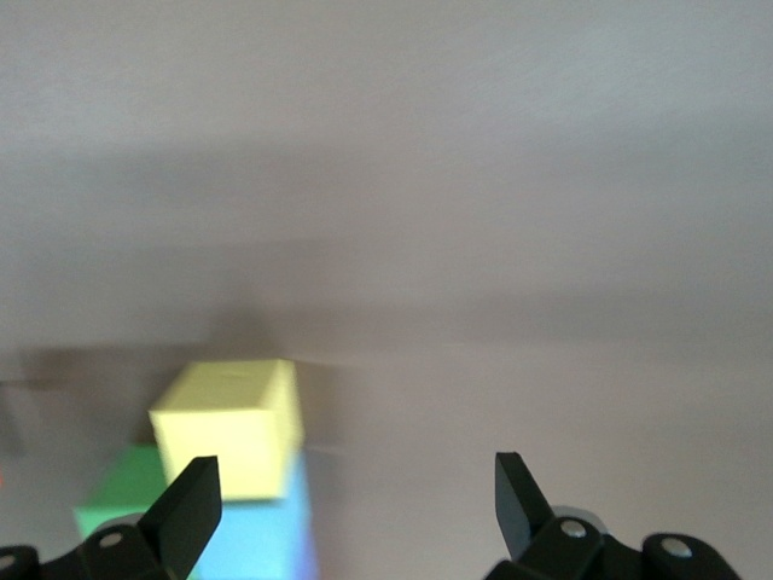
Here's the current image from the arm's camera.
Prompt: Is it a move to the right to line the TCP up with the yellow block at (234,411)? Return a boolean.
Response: False

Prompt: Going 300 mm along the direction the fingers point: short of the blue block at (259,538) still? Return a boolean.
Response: False

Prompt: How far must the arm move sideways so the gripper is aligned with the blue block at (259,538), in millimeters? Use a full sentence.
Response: The horizontal offset in the image from the tool tip to the blue block at (259,538) is 68 mm to the left.

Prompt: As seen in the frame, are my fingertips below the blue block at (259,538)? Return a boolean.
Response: False.

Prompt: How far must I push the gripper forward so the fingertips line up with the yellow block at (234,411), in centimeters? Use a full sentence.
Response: Measured along the approach axis, the fingertips are short of the yellow block at (234,411) by 9.3 cm.

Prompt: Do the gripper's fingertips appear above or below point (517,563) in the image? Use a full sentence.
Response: In the image, the gripper's fingertips are above point (517,563).

